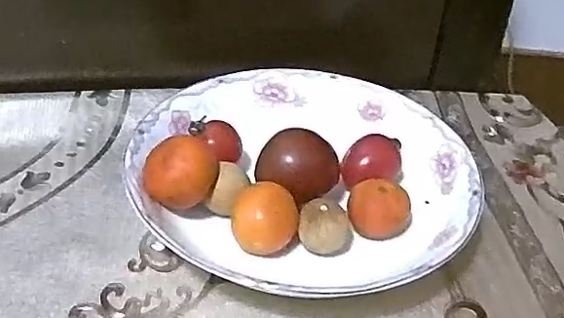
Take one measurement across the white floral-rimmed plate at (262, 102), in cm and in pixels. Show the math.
Actual span ~ 18.0 cm
Edges: (124, 175), (483, 191)
Span in pixels = sqrt((483 - 124)**2 + (191 - 175)**2) = 359 px
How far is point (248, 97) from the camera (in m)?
0.423
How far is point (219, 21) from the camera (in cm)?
43.4
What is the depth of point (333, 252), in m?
0.349
